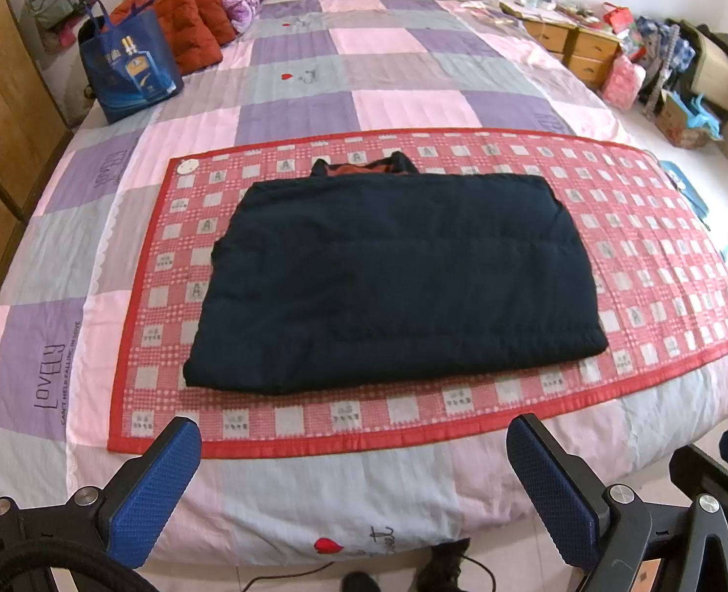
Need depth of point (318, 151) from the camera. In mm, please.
668 mm
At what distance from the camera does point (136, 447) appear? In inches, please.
14.7 in
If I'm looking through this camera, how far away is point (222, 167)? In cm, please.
65.7 cm
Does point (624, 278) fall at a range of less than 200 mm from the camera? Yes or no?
no
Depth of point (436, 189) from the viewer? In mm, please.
523 mm
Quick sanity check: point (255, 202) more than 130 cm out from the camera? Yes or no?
no
